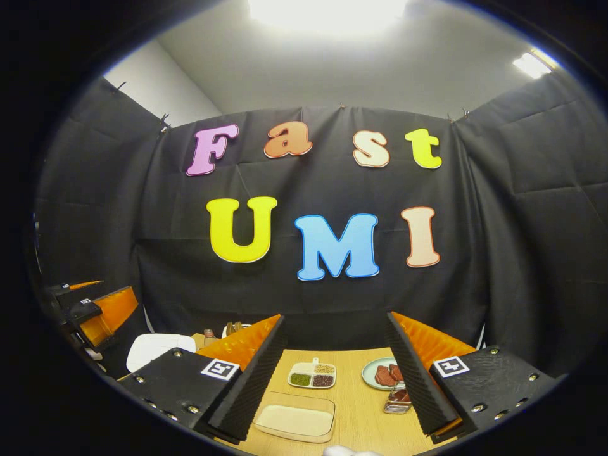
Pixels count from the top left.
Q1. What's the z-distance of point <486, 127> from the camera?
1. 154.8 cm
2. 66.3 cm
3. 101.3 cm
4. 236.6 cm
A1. 2

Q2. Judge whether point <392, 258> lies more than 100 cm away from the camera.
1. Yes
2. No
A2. 2

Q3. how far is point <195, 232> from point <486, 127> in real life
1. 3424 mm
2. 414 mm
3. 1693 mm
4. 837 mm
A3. 3

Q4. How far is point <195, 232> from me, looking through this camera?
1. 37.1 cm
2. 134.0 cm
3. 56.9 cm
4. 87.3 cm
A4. 4

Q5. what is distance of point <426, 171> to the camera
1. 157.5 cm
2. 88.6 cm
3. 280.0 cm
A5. 2

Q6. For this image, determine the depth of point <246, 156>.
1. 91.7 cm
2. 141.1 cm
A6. 1

